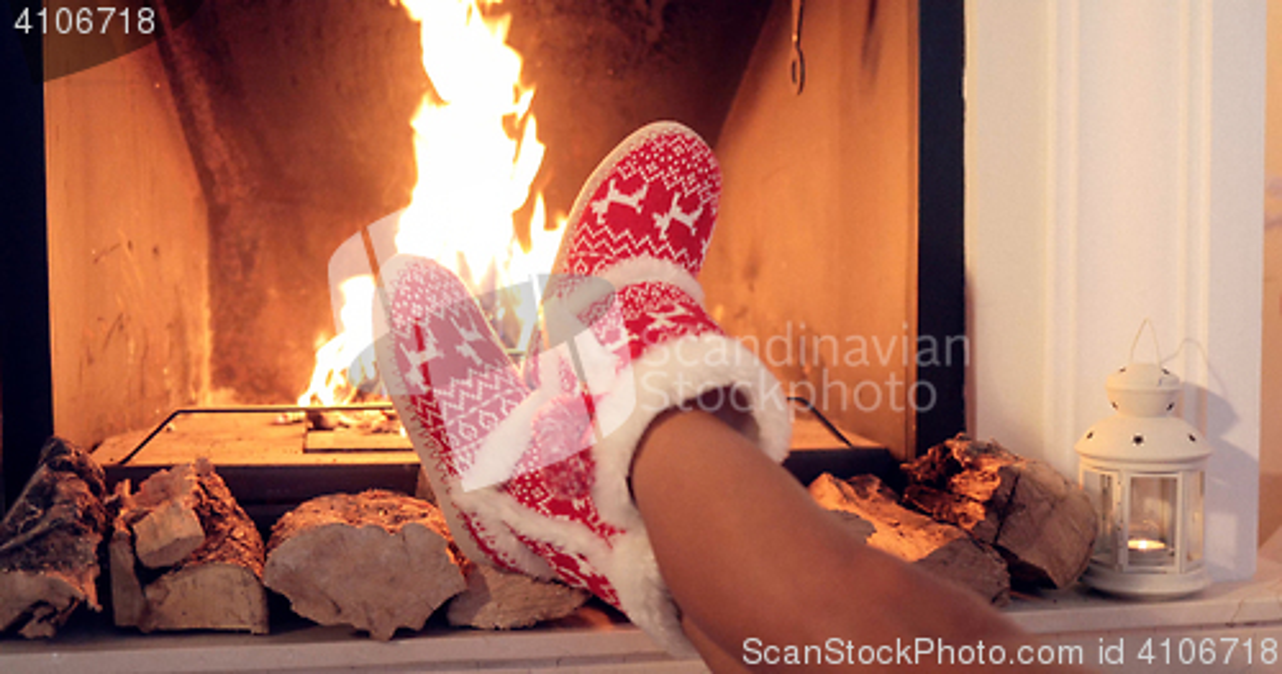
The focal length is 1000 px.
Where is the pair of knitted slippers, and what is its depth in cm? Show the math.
Location: (575, 380)
Edge pixels: (503, 565), (673, 124)
Span in pixels = sqrt((673 - 503)**2 + (565 - 124)**2) = 473 px
Actual span ~ 33.1 cm
Distance from the camera = focal length * actual span / span in pixels = 1000 * 33.1 / 473 = 70.0 cm
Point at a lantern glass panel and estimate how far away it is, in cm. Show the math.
Location: (1152, 521)
Edge pixels: (1147, 565), (1157, 477)
Span in pixels = sqrt((1157 - 1147)**2 + (565 - 477)**2) = 89 px
Actual span ~ 7.2 cm
Distance from the camera = focal length * actual span / span in pixels = 1000 * 7.2 / 89 = 80.9 cm
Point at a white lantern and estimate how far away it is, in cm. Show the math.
Location: (1147, 490)
Edge pixels: (1139, 365), (1152, 598)
Span in pixels = sqrt((1152 - 1139)**2 + (598 - 365)**2) = 233 px
Actual span ~ 18.1 cm
Distance from the camera = focal length * actual span / span in pixels = 1000 * 18.1 / 233 = 77.7 cm
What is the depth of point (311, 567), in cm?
68.0
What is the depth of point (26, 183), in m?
0.762
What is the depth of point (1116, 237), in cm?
84.0
